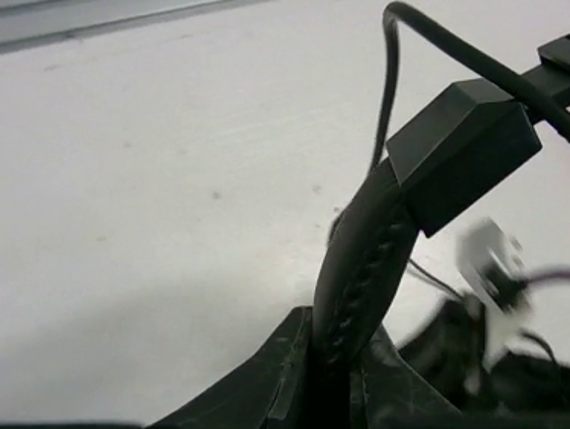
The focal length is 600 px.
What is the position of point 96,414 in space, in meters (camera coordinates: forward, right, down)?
(0.453, -0.141, 0.149)

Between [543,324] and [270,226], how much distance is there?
0.934ft

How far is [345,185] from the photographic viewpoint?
542 mm

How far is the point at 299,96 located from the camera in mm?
553

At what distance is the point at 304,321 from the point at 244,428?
0.057 meters

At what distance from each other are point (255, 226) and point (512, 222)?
0.846 feet

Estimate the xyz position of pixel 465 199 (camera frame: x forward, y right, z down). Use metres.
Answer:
(0.101, 0.031, -0.003)

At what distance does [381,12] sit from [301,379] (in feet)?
1.806

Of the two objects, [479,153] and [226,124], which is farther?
[226,124]

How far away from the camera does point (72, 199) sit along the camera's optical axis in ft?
1.597

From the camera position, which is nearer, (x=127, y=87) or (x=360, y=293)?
(x=360, y=293)

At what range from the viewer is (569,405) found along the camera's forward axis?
322 millimetres

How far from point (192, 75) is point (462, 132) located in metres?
0.462

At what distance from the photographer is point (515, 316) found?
320 millimetres

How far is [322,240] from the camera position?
0.526m

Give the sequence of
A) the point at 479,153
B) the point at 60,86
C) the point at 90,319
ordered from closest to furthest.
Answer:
1. the point at 479,153
2. the point at 90,319
3. the point at 60,86

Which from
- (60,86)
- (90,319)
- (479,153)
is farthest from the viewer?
(60,86)

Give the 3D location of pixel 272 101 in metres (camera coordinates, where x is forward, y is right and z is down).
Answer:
(0.545, -0.012, -0.101)

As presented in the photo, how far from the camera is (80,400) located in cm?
45.3

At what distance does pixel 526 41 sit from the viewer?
62.9 cm

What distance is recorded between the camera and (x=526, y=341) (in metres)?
0.546

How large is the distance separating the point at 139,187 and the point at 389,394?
1.432ft

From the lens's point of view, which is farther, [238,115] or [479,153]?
[238,115]
